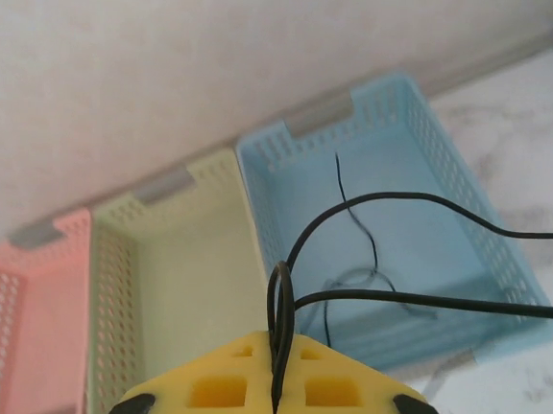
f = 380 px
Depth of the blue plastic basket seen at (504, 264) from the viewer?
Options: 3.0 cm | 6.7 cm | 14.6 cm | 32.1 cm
32.1 cm
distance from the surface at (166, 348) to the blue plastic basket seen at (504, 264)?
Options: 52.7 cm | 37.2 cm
37.2 cm
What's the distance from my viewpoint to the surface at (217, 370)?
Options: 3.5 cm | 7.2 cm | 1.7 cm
7.2 cm
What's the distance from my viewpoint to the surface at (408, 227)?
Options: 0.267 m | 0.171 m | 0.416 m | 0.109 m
0.416 m
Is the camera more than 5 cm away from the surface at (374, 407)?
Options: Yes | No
Yes
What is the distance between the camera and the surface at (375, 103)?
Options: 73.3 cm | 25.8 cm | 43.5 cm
43.5 cm
